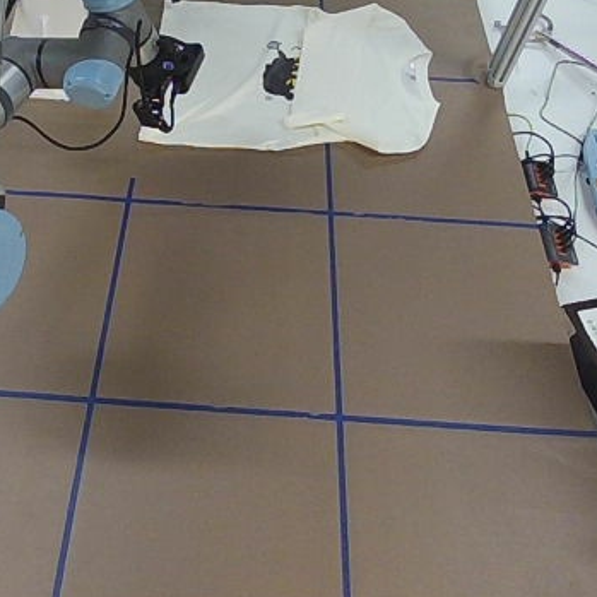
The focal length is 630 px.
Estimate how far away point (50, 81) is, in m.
0.918
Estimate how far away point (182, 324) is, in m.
1.095
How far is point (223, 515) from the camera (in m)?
0.921
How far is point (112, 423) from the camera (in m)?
0.998
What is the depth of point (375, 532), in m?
0.909
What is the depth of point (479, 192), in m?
1.265
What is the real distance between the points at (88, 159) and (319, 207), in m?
0.482
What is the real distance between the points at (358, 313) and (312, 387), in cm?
16.2
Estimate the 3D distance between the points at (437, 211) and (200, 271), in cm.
48.2
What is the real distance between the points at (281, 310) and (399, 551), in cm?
40.7
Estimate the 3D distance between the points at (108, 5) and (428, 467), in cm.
83.1
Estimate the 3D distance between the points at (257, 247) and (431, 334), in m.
0.342
